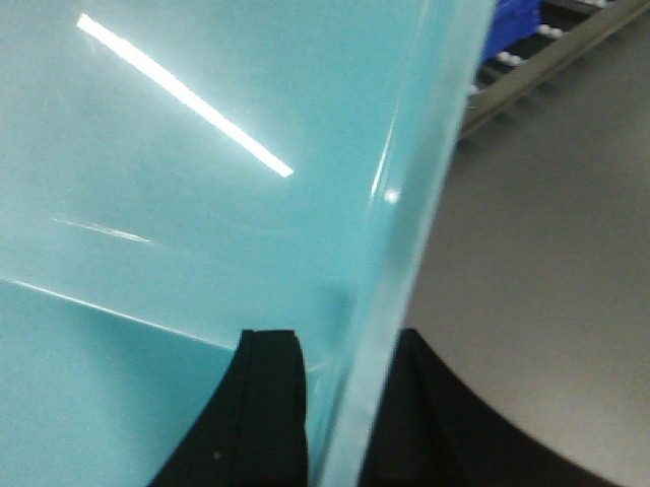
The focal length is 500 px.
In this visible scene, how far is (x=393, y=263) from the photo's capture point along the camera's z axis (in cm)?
11.0

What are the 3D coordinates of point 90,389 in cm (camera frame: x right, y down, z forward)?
(-8.8, 6.1, 19.1)

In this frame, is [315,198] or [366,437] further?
[315,198]

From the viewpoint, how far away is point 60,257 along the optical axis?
0.201m

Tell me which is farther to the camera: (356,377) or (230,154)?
(230,154)

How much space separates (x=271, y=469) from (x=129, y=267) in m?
0.150

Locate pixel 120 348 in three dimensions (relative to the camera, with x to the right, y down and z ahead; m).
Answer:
(-0.080, 0.048, 0.199)

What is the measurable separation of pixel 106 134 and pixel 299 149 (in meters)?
0.073

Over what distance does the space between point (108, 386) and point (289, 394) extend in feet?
0.447

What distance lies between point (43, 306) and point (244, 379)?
0.150 meters

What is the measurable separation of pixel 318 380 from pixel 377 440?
12.0 cm

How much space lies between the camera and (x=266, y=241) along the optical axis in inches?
7.76

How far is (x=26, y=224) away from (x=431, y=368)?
0.177 metres

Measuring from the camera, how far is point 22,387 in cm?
18.9

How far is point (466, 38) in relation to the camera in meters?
0.115

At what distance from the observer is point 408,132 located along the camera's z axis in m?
0.177

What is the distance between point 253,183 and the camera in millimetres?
190

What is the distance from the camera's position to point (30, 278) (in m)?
0.203

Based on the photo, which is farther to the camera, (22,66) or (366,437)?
(22,66)

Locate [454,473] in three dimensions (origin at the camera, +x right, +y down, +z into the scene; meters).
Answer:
(0.017, 0.032, 0.065)

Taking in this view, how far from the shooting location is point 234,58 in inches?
7.15
